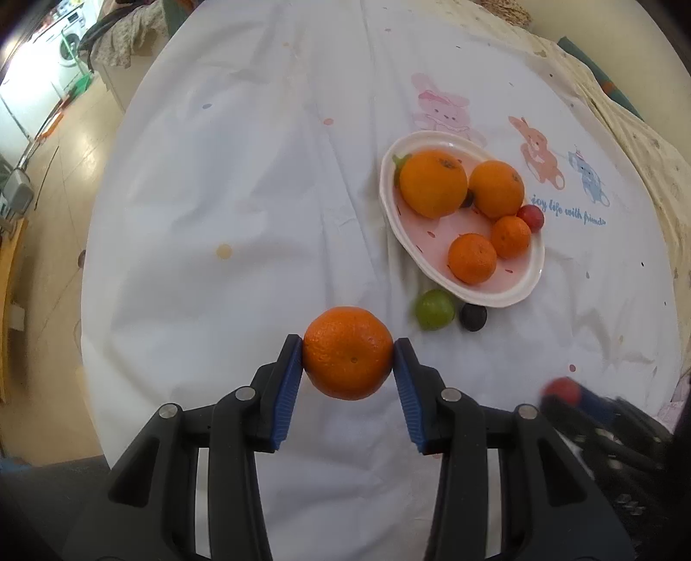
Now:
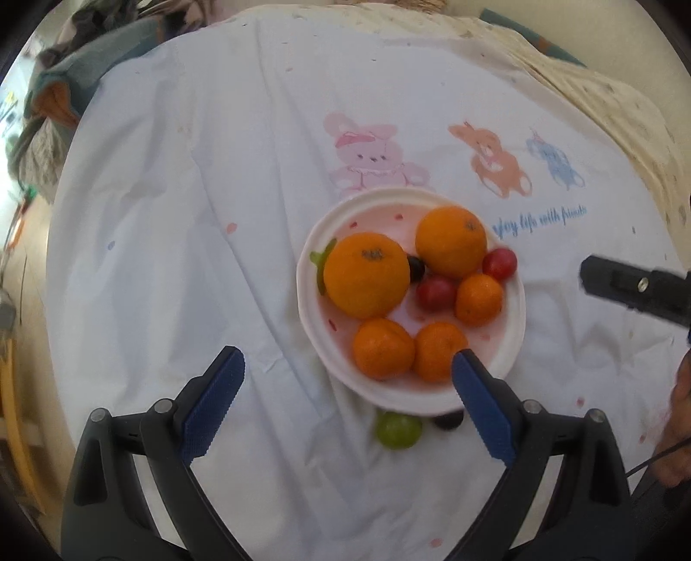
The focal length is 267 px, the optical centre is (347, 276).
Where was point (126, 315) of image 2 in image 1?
[214, 156]
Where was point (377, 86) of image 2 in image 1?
[457, 67]
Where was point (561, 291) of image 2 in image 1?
[571, 268]
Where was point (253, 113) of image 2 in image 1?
[355, 52]
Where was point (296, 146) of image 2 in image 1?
[388, 86]
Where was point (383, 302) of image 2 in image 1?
[446, 200]
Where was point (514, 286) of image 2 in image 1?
[537, 240]
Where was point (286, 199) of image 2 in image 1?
[376, 118]
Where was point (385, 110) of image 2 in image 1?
[461, 86]
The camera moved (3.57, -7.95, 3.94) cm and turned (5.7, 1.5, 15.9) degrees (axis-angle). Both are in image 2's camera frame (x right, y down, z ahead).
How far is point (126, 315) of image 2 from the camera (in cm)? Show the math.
In image 1: (214, 156)
Lens distortion: too large to triangulate
Depth ~ 15.6 cm
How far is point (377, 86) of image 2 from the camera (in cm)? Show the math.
In image 1: (457, 67)
Lens distortion: too large to triangulate
Depth ~ 33.0 cm
